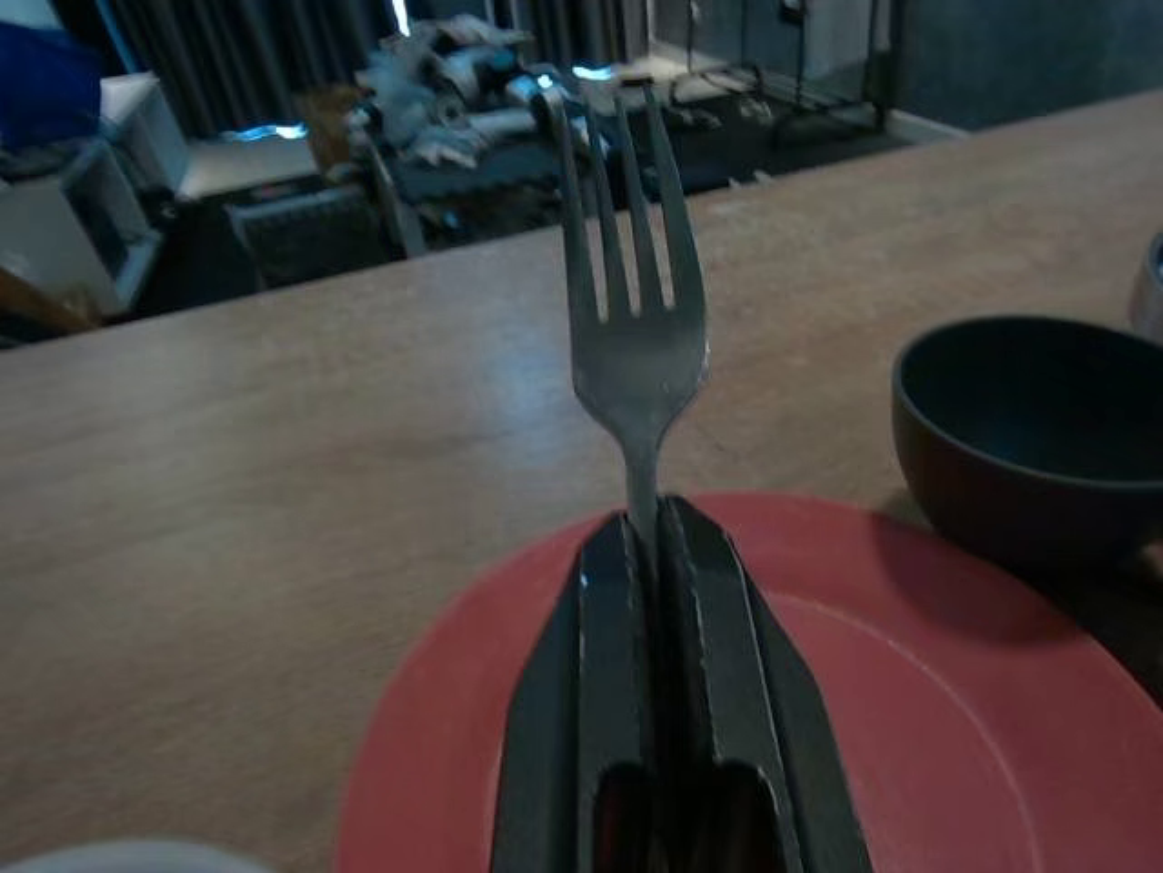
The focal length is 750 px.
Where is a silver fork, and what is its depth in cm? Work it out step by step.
Location: (640, 359)
Endpoints: (571, 333), (704, 324)
Size in the image = √((704 - 571)² + (333 - 324)²) = 133 px
True size ≈ 2.3 cm
Depth = focal length × true size / size in the image = 750 × 2.3 / 133 = 13.0 cm
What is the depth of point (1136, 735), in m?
0.183
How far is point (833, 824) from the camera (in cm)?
6.2
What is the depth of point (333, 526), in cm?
29.6
